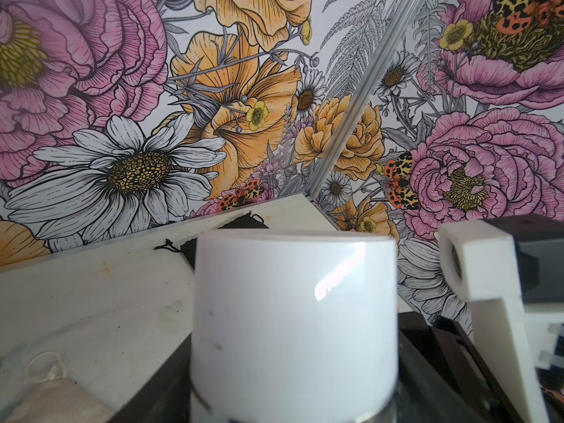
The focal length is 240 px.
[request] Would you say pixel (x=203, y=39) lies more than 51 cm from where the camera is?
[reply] No
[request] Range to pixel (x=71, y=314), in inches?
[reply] 14.9 in
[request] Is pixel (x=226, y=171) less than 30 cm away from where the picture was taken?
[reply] No
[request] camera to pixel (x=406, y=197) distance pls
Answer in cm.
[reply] 68.3 cm
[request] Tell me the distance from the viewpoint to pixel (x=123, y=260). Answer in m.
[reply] 0.461 m
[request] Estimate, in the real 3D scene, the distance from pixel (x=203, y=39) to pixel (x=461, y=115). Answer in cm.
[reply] 59.3 cm
